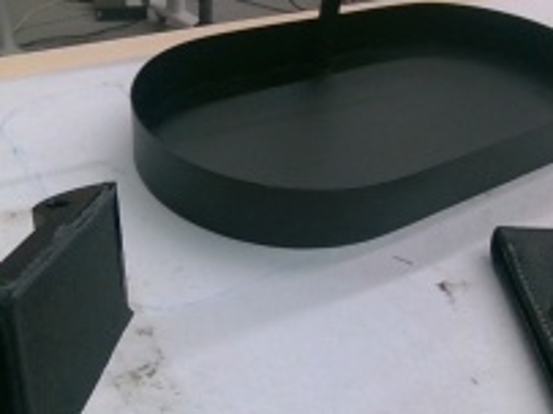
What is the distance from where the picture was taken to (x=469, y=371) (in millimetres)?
200

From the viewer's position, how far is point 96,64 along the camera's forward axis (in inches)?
14.43

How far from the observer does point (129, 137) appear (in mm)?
302

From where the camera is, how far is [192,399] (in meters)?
0.184

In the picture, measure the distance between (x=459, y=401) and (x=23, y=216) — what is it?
0.603ft

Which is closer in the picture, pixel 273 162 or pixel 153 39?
pixel 273 162

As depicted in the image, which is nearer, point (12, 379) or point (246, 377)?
point (12, 379)

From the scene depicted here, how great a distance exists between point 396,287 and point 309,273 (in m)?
0.034

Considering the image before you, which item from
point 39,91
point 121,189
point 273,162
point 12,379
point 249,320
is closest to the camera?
point 12,379

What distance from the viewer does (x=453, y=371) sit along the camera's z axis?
0.653 ft

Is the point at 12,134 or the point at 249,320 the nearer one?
the point at 249,320

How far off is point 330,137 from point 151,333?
15.2cm

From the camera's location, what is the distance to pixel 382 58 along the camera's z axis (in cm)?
39.4

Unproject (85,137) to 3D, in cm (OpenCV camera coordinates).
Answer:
(-9.6, -3.5, 29.8)

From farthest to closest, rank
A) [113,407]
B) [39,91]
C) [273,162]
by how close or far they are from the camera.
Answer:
1. [39,91]
2. [273,162]
3. [113,407]

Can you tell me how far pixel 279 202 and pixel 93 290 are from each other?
5.67 inches

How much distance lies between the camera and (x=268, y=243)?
0.242 m

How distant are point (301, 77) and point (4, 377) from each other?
313 mm

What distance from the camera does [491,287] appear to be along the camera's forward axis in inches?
9.22

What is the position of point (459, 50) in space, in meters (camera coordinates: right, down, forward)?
(0.129, -0.110, 0.414)

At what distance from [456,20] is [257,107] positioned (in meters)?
0.173

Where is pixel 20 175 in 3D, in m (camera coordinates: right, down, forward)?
(-0.116, -0.014, 0.268)

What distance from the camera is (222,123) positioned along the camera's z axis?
31.4cm
